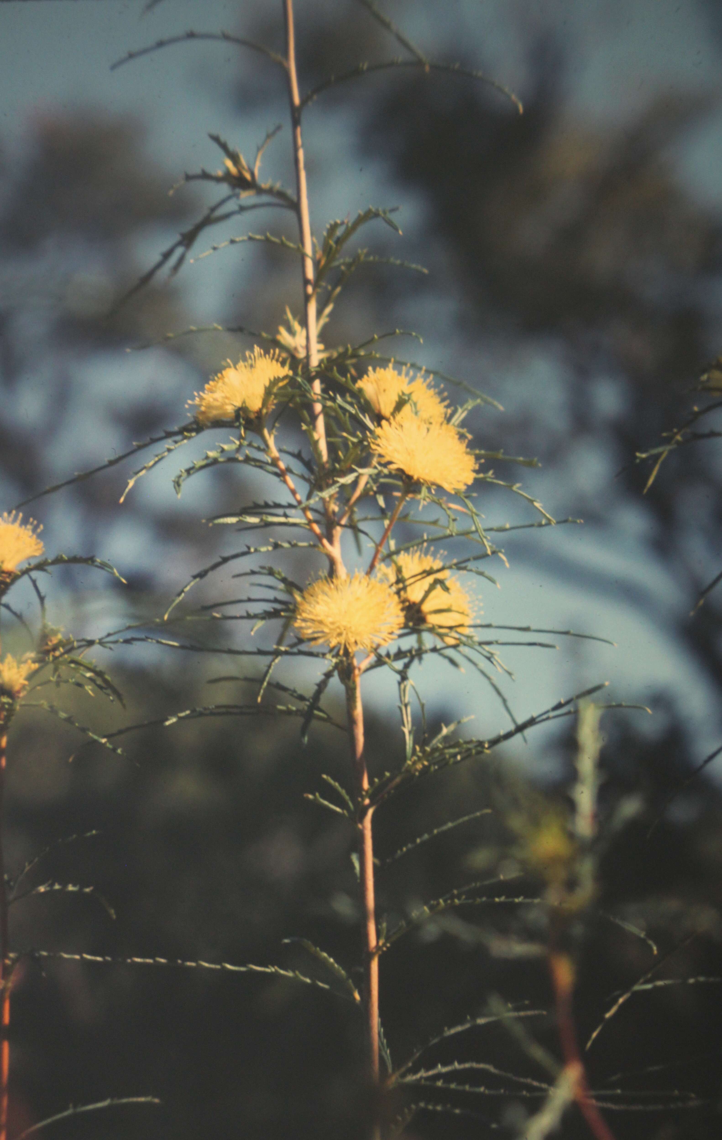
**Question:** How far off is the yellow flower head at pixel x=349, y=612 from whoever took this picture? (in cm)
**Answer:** 36.0 cm.

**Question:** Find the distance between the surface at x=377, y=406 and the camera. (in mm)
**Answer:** 388 mm.

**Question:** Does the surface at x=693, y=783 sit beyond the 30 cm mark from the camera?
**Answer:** Yep.

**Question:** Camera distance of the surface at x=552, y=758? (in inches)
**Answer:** 21.0 in.

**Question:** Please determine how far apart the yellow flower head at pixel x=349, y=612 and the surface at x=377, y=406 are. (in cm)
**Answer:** 8.9 cm.

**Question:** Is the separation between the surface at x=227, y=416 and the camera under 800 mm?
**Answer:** Yep.

